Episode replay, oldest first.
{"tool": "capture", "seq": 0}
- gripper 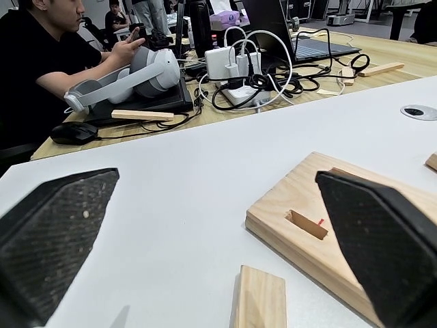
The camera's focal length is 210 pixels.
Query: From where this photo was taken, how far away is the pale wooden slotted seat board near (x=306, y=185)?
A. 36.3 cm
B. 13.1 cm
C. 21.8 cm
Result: C
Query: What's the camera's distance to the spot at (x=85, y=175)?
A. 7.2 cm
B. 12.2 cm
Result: A
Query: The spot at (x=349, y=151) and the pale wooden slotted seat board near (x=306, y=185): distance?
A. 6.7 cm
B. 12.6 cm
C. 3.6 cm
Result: B
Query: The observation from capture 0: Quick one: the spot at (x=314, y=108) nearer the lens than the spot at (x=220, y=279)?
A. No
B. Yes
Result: A
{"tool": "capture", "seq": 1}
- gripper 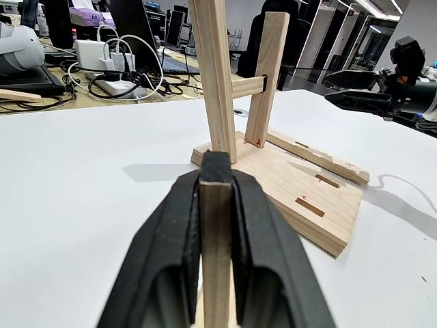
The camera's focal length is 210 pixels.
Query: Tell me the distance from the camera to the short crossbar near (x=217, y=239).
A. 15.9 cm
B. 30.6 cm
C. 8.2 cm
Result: C
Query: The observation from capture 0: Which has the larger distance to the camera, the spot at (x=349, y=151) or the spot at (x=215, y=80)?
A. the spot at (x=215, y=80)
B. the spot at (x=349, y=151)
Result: A
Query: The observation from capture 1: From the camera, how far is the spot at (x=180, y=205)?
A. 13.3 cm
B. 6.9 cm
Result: B
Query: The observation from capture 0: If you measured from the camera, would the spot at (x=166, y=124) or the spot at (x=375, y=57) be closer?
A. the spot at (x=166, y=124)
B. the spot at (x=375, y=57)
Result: A
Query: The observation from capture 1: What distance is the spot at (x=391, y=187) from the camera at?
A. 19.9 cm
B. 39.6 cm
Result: B
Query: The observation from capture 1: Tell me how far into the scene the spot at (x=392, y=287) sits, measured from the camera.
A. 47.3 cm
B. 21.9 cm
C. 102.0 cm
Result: B
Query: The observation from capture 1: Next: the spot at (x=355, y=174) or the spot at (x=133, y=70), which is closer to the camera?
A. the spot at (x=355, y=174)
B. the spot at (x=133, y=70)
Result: A
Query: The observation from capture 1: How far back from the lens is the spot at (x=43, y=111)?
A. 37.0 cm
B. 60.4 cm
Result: A
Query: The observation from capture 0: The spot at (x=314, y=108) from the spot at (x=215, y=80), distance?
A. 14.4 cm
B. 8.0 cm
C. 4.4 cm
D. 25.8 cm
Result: D
